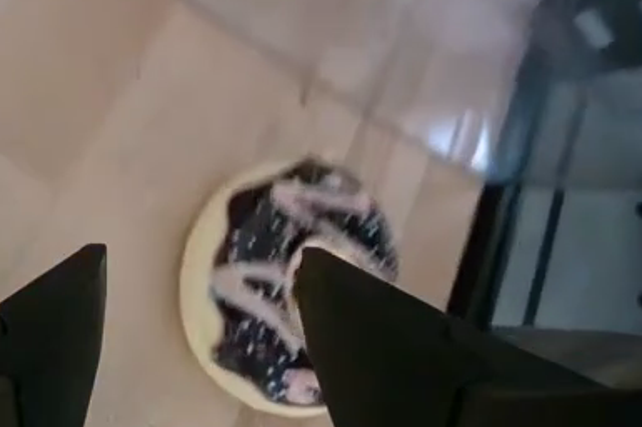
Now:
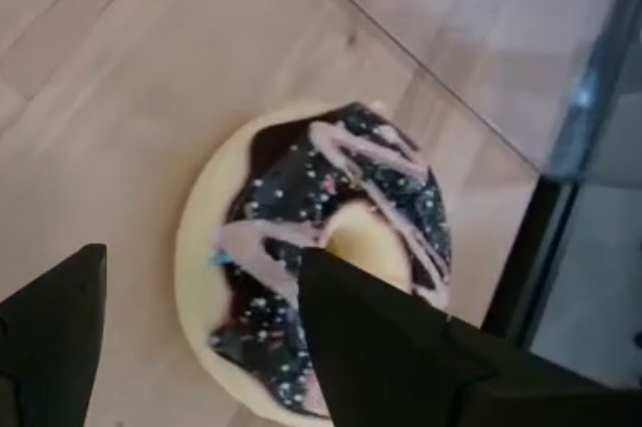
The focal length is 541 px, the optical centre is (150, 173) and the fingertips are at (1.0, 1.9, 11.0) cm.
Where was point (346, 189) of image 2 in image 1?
[304, 230]
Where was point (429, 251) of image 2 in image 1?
[379, 264]
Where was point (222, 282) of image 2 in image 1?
[217, 312]
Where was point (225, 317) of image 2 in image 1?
[222, 338]
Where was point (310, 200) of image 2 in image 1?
[277, 243]
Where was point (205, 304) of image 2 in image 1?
[206, 329]
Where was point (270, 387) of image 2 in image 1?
[262, 387]
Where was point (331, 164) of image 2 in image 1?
[290, 214]
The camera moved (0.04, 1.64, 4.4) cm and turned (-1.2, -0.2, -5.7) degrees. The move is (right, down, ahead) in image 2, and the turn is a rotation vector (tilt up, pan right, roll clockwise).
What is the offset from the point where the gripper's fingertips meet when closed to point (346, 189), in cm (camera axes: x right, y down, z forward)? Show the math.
In image 1: (304, 230)
Lens distortion: small
Without the rotation = (304, 230) rotated by (1.2, 0.2, 5.7) degrees = (300, 234)
Disparity in x = 300 - 346 = -46 px
Pixels from centre = 300 - 150 = 150 px
Depth = (focal length * move right - pixels from centre * move ahead) / disparity = (541 * 0.04 - 150 * 4.4) / (-46) = (21.64 - 660) / (-46) = -638.36 / (-46) = 13.9 cm
Right of the camera = (x - centre x) * depth / focal length = (346 - 150) * 13.9 / 541 = 5.0 cm
Down from the camera = (y - centre y) * depth / focal length = (189 - 173) * 13.9 / 541 = 0.4 cm
From the fingertips = (right, down, depth) - fingertips = (5.0, 0.4, 13.9) - (1.0, 1.9, 11.0) = (4.0, -1.5, 2.9) cm
Would closing now pinch that exact spot? no
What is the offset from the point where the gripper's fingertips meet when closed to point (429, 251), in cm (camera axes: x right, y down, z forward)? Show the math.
In image 1: (379, 264)
Lens distortion: small
Without the rotation = (379, 264) rotated by (1.2, 0.2, 5.7) degrees = (371, 275)
Disparity in x = 371 - 429 = -58 px
Pixels from centre = 371 - 150 = 221 px
Depth = (focal length * move right - pixels from centre * move ahead) / disparity = (541 * 0.04 - 221 * 4.4) / (-58) = (21.64 - 972.4) / (-58) = -950.76 / (-58) = 16.4 cm
Right of the camera = (x - centre x) * depth / focal length = (429 - 150) * 16.4 / 541 = 8.5 cm
Down from the camera = (y - centre y) * depth / focal length = (251 - 173) * 16.4 / 541 = 2.4 cm
From the fingertips = (right, down, depth) - fingertips = (8.5, 2.4, 16.4) - (1.0, 1.9, 11.0) = (7.5, 0.5, 5.4) cm
Would closing now pinch that exact spot? no
